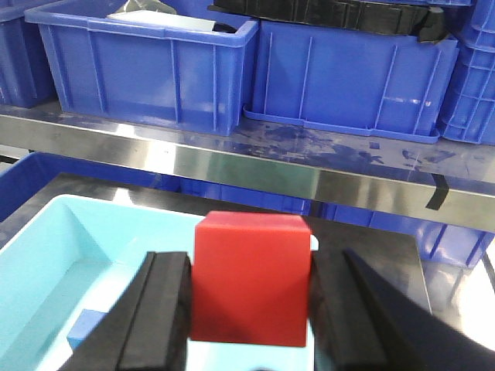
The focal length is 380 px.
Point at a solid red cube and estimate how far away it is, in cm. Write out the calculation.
Location: (251, 279)
Opposite edges: (246, 342), (254, 212)
Size in the image = √((254 − 246)² + (342 − 212)²) = 130 px
Real size ≈ 3.8 cm
Distance = focal length × real size / size in the image = 380 × 3.8 / 130 = 11.1 cm
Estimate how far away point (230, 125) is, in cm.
63.4
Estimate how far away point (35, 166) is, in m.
1.170
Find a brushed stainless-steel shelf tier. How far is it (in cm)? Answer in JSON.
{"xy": [309, 158], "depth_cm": 58.3}
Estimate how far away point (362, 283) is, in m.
0.092
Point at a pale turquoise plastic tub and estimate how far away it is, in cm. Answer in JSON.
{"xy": [46, 256], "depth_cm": 44.4}
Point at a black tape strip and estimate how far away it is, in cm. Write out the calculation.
Location: (438, 192)
Opposite edges: (435, 209), (441, 175)
Size in the image = √((441 − 435)² + (209 − 175)²) = 35 px
Real size ≈ 5.2 cm
Distance = focal length × real size / size in the image = 380 × 5.2 / 35 = 56.5 cm
